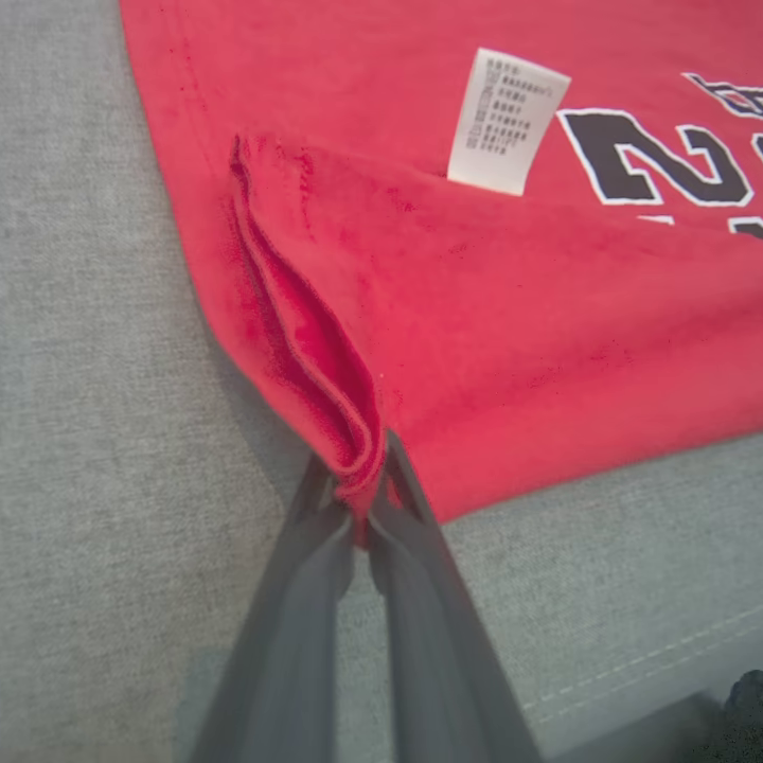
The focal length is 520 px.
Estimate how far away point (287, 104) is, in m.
0.152
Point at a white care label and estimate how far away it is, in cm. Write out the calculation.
Location: (513, 93)
Endpoints: (488, 188), (525, 61)
Apparent size = √((525 − 488)² + (188 − 61)²) = 132 px
Physical size ≈ 3.2 cm
Distance from the camera = focal length × physical size / apparent size = 520 × 3.2 / 132 = 12.6 cm
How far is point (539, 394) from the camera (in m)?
0.141
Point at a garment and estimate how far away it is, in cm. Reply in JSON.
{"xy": [569, 337], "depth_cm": 14.4}
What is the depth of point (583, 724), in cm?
13.2
